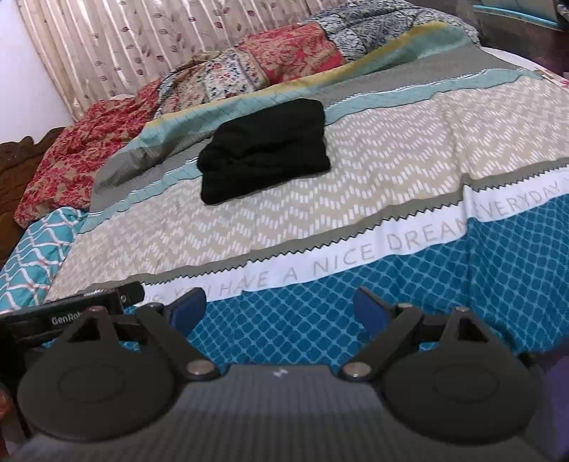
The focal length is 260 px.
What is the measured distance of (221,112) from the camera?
63.5 cm

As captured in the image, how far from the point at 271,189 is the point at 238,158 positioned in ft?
0.245

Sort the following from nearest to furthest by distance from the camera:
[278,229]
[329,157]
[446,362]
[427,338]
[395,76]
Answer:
[446,362] < [427,338] < [278,229] < [329,157] < [395,76]

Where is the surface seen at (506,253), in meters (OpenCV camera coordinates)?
(0.184, 0.020, 0.160)

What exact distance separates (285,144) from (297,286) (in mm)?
230

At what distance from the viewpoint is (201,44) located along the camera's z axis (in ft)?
3.413

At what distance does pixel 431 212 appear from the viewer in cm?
22.6

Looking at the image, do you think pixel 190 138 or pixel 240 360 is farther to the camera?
pixel 190 138

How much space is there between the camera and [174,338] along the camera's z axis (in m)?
0.068

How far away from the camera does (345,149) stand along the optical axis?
0.373 metres

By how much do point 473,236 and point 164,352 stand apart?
22.8 centimetres

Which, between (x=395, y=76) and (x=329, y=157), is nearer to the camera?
(x=329, y=157)

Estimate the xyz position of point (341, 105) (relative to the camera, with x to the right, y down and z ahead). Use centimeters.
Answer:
(11.7, -24.8, 47.9)

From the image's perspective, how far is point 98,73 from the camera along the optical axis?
1.024 metres

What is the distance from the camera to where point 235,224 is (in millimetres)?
361

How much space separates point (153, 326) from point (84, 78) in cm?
171.9

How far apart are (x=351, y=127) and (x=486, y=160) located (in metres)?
0.231

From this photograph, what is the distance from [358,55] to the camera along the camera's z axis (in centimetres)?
60.7

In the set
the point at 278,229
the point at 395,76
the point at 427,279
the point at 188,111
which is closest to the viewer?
the point at 427,279

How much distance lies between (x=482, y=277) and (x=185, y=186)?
0.527m

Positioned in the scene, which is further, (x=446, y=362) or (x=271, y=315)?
(x=271, y=315)

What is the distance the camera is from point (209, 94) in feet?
2.167

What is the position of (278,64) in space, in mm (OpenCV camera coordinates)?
(-12, -446, 615)
